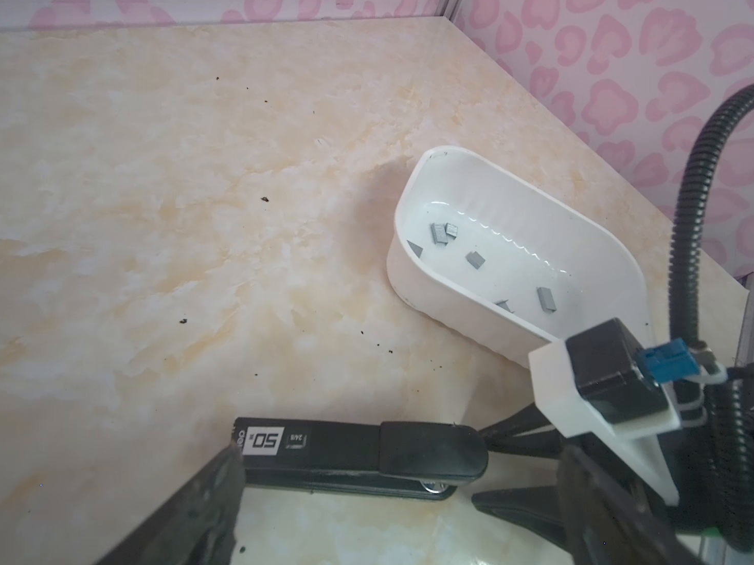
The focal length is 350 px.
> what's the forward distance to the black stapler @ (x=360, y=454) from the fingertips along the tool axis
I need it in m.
Around 0.065 m forward.
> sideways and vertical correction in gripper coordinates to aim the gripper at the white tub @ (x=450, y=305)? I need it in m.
Move 0.046 m right and 0.063 m down.
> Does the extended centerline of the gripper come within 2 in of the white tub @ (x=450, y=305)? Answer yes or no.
No
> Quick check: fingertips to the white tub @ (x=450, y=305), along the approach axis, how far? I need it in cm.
The white tub @ (x=450, y=305) is 17.6 cm ahead.
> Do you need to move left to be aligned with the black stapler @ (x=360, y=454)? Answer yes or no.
Yes
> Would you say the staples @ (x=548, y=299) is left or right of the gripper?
Pretty sure it's right.
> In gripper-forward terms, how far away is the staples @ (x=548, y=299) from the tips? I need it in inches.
Something like 10.0 in.
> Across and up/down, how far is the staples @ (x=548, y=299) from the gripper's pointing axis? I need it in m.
Move the gripper 0.165 m right and 0.105 m down.
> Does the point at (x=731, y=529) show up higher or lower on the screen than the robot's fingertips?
The point at (x=731, y=529) is lower in the image.
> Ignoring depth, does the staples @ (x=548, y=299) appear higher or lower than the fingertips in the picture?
The staples @ (x=548, y=299) is higher in the picture.
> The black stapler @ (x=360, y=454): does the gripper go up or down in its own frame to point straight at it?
It's down in the gripper's frame.
